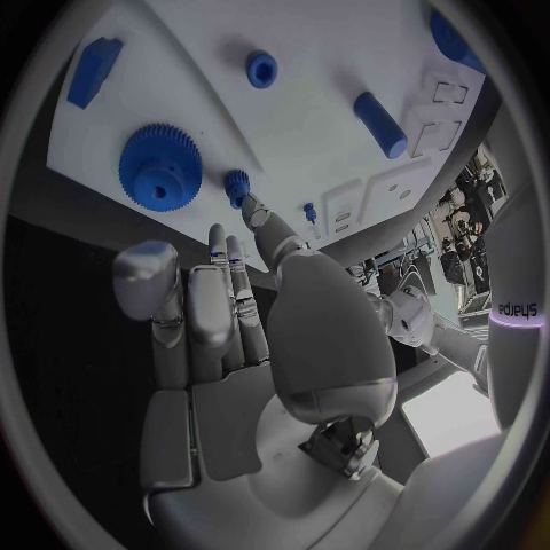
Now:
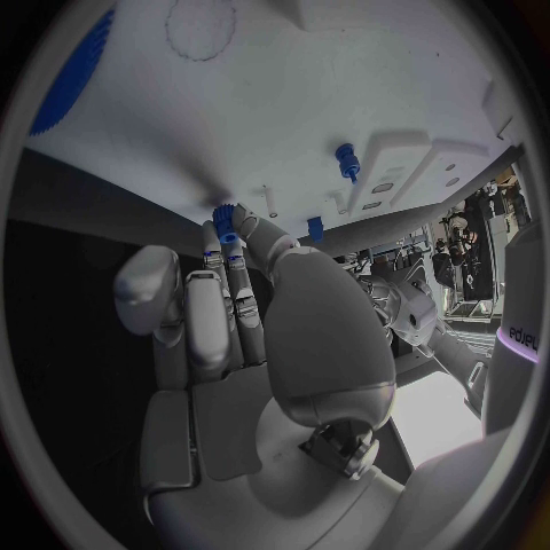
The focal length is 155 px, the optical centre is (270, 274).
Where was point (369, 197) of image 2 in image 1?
[337, 225]
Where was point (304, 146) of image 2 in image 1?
[283, 210]
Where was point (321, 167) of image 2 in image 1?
[297, 217]
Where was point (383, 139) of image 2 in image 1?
[329, 194]
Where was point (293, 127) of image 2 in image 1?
[276, 204]
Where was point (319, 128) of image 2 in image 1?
[289, 201]
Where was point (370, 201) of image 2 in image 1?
[339, 226]
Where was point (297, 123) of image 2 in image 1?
[277, 202]
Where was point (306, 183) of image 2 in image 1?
[290, 226]
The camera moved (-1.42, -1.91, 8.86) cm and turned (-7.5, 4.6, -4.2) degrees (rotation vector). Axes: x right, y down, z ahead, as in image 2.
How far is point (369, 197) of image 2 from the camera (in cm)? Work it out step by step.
Match in image 1: (337, 225)
Lens distortion: too large to triangulate
Depth ≈ 14.2 cm
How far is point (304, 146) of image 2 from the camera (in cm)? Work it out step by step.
Match in image 1: (283, 210)
Lens distortion: too large to triangulate
Depth ≈ 8.5 cm
